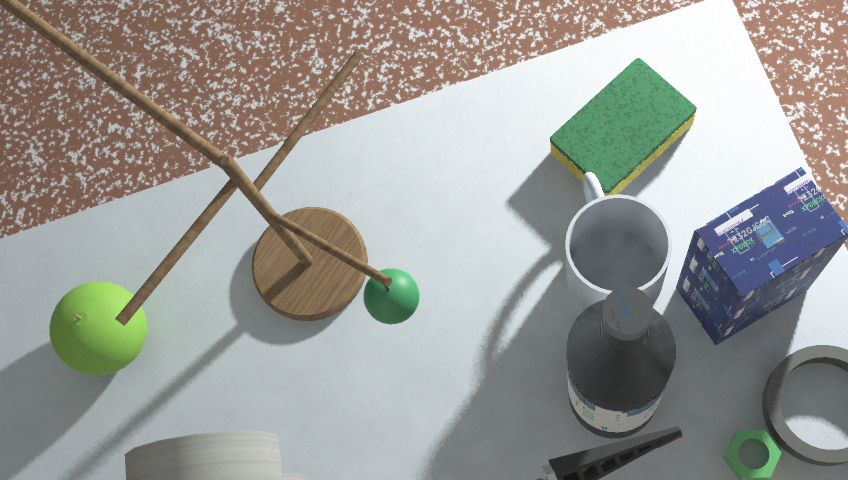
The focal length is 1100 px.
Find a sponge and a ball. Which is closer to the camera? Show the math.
Sponge: pixel (623, 128), depth ≈ 98.2 cm
Ball: pixel (392, 299), depth ≈ 81.5 cm
Depths: 81.5 < 98.2
Closer: ball
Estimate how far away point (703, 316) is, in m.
0.93
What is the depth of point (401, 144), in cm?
104.3
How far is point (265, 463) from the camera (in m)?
0.62
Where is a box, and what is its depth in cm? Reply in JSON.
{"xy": [759, 255], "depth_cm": 79.9}
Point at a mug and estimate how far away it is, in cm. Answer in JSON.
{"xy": [615, 246], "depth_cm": 98.1}
